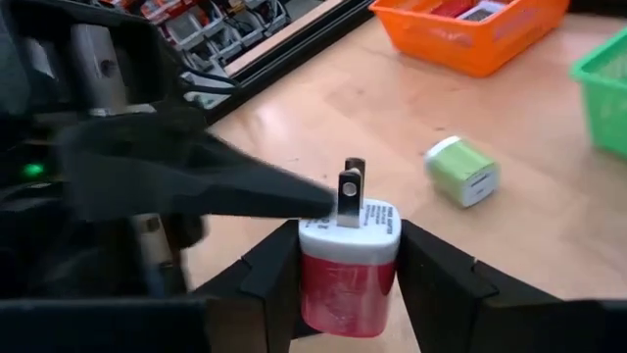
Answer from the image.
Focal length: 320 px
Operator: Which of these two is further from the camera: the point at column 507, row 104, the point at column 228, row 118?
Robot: The point at column 228, row 118
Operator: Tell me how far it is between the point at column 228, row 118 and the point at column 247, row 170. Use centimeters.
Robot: 35.4 cm
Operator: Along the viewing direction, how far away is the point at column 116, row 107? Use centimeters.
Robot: 11.8 cm
